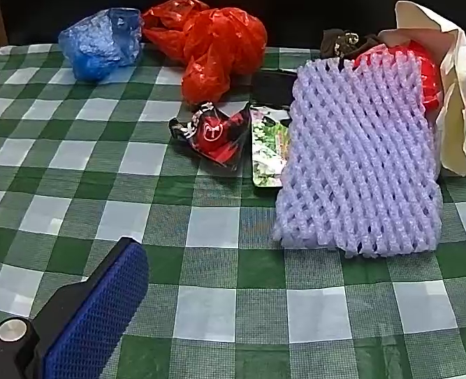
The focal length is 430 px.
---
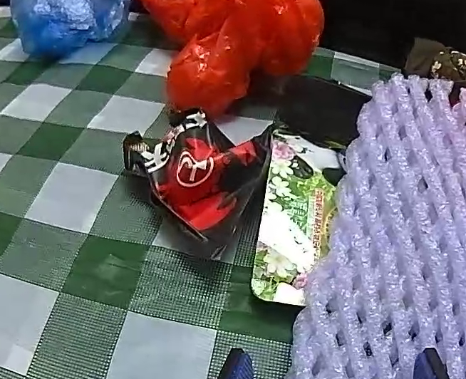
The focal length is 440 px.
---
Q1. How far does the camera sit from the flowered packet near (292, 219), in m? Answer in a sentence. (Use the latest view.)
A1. The z-distance from the camera to the flowered packet near (292, 219) is 0.148 metres.

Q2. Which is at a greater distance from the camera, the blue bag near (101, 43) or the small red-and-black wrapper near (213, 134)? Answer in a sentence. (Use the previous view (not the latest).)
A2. As for the blue bag near (101, 43) and the small red-and-black wrapper near (213, 134), the farther away is the blue bag.

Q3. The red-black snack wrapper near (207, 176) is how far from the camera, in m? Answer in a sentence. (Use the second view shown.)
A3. Along the camera's viewing axis, the red-black snack wrapper near (207, 176) is 0.160 metres out.

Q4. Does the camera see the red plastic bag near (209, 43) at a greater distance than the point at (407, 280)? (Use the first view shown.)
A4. Yes

